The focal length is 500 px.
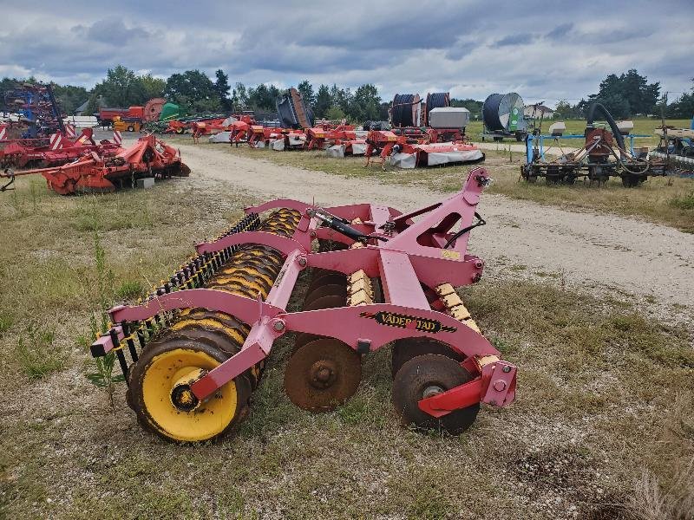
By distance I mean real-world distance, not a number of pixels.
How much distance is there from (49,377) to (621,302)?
565cm

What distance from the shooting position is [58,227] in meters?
8.91

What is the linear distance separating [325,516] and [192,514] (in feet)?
2.33

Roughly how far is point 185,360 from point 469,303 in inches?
131

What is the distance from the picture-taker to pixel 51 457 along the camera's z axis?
314cm

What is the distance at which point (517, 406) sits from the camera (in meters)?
3.70

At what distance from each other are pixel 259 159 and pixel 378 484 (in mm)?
20065

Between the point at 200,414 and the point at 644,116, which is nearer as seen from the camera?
the point at 200,414

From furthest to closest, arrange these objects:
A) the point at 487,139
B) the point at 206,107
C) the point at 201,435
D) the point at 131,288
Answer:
the point at 206,107 > the point at 487,139 > the point at 131,288 > the point at 201,435

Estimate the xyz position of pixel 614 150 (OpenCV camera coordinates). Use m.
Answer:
(6.98, -2.86, 13.12)

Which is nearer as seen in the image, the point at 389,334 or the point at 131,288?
the point at 389,334

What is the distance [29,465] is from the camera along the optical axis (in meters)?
3.04

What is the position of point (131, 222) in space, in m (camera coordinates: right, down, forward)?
(-3.98, -0.70, 9.28)

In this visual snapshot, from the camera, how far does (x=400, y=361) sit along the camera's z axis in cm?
352

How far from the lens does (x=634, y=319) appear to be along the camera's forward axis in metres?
4.98

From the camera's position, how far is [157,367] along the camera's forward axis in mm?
3121

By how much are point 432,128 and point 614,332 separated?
2274 centimetres

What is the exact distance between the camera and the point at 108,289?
581 centimetres

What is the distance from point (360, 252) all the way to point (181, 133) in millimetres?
36731

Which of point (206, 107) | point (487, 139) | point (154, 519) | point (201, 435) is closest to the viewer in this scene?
point (154, 519)

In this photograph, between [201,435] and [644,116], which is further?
[644,116]

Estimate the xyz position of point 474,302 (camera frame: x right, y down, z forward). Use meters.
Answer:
(1.40, 0.46, 5.54)

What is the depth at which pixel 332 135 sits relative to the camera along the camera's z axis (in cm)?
2308
